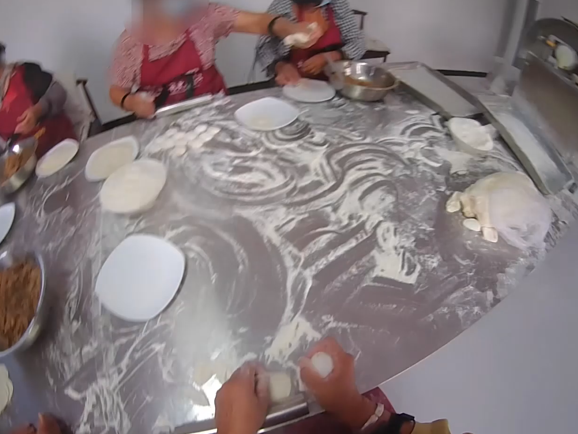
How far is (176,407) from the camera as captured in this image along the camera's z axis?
360mm

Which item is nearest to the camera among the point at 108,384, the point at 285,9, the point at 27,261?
the point at 108,384

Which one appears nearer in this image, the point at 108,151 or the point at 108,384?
the point at 108,384

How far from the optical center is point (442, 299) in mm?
485

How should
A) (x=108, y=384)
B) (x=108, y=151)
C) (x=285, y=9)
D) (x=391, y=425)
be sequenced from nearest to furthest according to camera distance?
(x=391, y=425)
(x=108, y=384)
(x=108, y=151)
(x=285, y=9)

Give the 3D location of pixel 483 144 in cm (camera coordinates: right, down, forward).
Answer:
(60.8, -21.9, 72.3)

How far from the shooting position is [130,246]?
1.799 ft

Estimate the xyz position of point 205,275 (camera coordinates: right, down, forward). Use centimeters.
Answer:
(-15.6, 11.1, 51.7)

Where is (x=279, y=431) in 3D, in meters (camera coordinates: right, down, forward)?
(-0.010, 0.411, 0.441)

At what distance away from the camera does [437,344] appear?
431 mm

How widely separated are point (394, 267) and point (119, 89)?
106.0 cm

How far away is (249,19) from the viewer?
0.804 meters

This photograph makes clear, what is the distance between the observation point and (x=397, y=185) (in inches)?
26.42

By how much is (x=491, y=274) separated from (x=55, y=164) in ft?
4.209

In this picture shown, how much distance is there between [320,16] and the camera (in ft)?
3.080

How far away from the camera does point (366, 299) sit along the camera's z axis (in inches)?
19.39

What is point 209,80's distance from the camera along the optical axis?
107.5 cm

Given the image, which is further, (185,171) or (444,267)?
(185,171)

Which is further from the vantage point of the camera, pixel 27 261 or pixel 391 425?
pixel 27 261

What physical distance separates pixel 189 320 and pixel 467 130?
0.898m

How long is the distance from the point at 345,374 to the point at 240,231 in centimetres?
35.5

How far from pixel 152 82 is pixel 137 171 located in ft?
1.654

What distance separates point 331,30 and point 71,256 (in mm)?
1183
